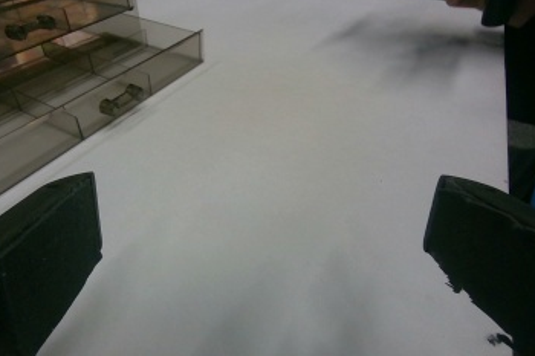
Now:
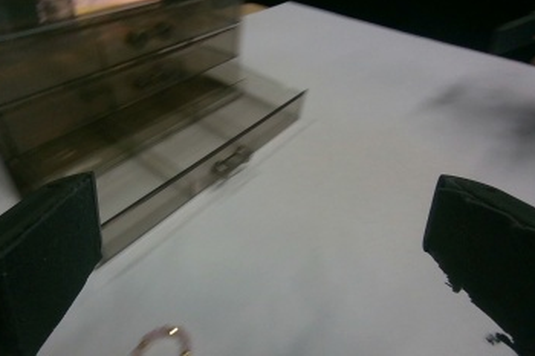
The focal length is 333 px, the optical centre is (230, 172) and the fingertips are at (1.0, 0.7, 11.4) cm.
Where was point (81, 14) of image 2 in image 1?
out of view
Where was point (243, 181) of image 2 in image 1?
[140, 119]
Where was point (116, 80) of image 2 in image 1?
out of view
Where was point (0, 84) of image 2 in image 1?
out of view
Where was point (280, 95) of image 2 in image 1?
[174, 35]
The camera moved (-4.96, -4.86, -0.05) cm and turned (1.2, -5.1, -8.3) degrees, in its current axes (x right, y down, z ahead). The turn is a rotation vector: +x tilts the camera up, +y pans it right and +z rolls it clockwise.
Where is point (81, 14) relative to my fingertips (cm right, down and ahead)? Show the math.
In image 1: out of view, so can't triangulate
Depth: about 20.4 cm
Right of the camera = (x - centre x) * depth / focal length = (81 - 230) * 20.4 / 333 = -9.1 cm
Down from the camera = (y - centre y) * depth / focal length = (14 - 172) * 20.4 / 333 = -9.7 cm
Offset = (right, down, depth) - fingertips = (-9.1, -9.7, 20.4) - (1.0, 0.7, 11.4) = (-10.1, -10.4, 9.0) cm
If I closed now, would that point be between the fingertips? no
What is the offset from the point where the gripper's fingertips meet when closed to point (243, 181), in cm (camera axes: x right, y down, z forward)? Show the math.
In image 1: (140, 119)
Lens distortion: small
With the camera's turn undone = (140, 119) rotated by (-1.2, 5.1, 8.3) degrees = (179, 117)
Disparity in x = 179 - 243 = -64 px
Pixels from centre = 179 - 230 = -51 px
Depth = (focal length * move right - pixels from centre * move ahead) / disparity = (333 * (-4.96) - (-51) * (-0.05)) / (-64) = (-1651.68 - 2.55) / (-64) = -1654.23 / (-64) = 25.8 cm
Right of the camera = (x - centre x) * depth / focal length = (243 - 230) * 25.8 / 333 = 1.0 cm
Down from the camera = (y - centre y) * depth / focal length = (181 - 172) * 25.8 / 333 = 0.7 cm
Offset = (right, down, depth) - fingertips = (1.0, 0.7, 25.8) - (1.0, 0.7, 11.4) = (0.0, 0.0, 14.4) cm
If I closed now, would that point be between the fingertips? no
